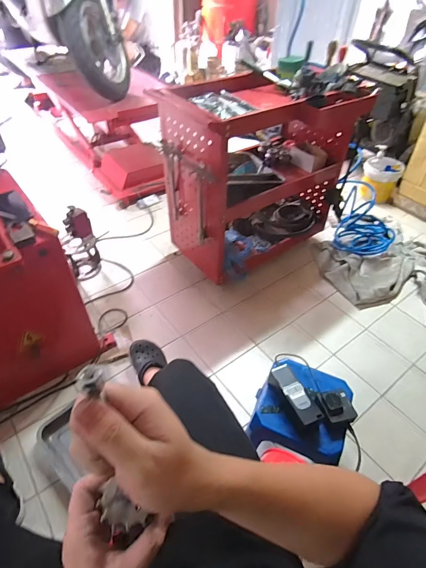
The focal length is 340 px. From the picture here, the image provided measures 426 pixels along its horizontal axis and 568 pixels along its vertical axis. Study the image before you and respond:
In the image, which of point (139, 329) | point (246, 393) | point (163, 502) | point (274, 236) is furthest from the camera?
point (274, 236)

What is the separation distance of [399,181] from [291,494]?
225.0cm

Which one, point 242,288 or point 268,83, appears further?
point 242,288

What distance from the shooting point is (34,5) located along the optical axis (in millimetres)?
1750

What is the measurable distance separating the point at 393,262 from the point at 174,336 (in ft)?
3.63

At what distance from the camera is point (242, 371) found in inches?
48.95

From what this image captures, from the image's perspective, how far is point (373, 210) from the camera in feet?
6.68

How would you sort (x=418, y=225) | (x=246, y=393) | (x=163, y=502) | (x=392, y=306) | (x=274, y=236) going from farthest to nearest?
1. (x=418, y=225)
2. (x=274, y=236)
3. (x=392, y=306)
4. (x=246, y=393)
5. (x=163, y=502)

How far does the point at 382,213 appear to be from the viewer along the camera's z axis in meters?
2.06

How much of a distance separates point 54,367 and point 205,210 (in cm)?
75.5

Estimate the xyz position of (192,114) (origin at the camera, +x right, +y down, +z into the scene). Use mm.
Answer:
(-64, -533, 1084)

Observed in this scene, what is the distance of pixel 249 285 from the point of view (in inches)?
63.91

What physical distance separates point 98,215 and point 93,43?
2.838ft

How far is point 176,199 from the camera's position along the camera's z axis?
4.573 feet

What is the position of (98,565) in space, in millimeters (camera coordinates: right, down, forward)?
(-94, 231, 282)

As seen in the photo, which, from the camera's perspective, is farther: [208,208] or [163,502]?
[208,208]

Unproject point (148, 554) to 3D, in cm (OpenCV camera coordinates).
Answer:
(-5.3, 22.4, 28.5)

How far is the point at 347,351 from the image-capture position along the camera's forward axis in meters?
1.31

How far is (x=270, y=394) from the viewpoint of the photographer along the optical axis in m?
0.87

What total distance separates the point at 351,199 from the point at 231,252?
0.82m

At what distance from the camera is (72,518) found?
30.1cm

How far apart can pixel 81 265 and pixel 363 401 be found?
130.0 cm

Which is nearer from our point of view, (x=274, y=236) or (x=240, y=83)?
(x=240, y=83)
